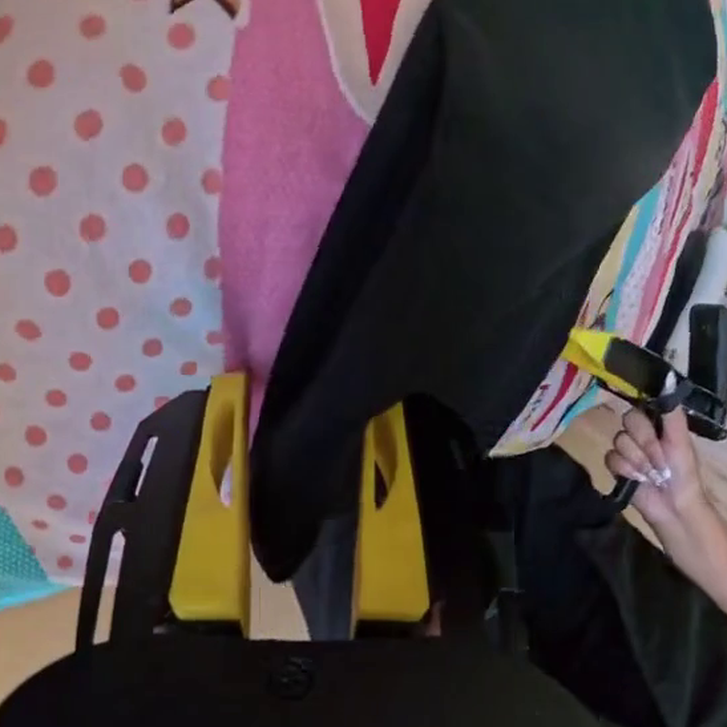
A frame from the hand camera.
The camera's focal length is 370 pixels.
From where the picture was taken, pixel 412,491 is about 3.3 inches away.
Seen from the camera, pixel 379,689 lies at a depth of 1.7 inches.
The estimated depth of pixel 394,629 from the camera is 2.3 inches.
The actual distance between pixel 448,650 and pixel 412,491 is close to 1.5 inches.
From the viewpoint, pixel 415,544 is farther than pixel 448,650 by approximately 0.9 inches.
